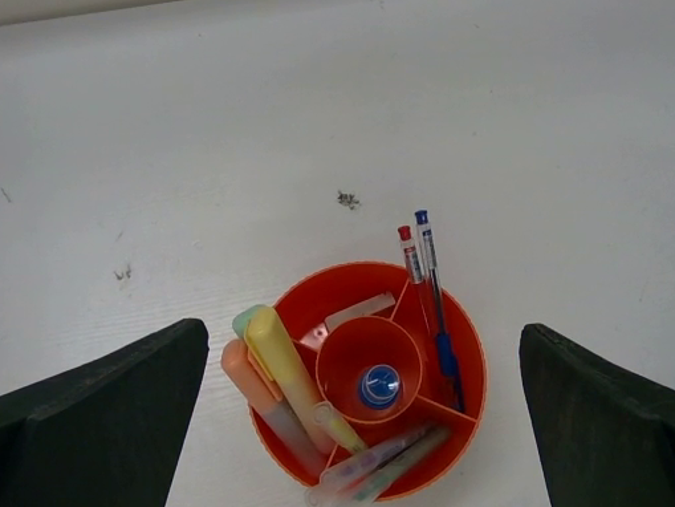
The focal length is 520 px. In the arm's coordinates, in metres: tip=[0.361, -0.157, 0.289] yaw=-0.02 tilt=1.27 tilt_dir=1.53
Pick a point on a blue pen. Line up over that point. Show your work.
Blue pen: pixel (447, 360)
Where the gripper would land: (347, 408)
Offset right in the picture ≈ 0.065 m
Offset up in the picture ≈ 0.036 m
Picture right, in the arm's axes = (cos(yaw), sin(yaw)) = (cos(-0.02), sin(-0.02)) = (1.000, -0.020)
Picture up, in the arm's axes = (-sin(yaw), cos(yaw)) = (0.020, 1.000)
Move = offset right · picture right + offset up · picture up = 0.065 · (1.000, -0.020) + 0.036 · (0.020, 1.000) = (0.066, 0.035) m
Goal = tip + move = (0.361, -0.157) + (0.066, 0.035) = (0.427, -0.122) m
Length of the move = √(0.066² + 0.035²) = 0.075 m
Lined up before the move (within 0.02 m)? 0.075 ≥ 0.02, so no
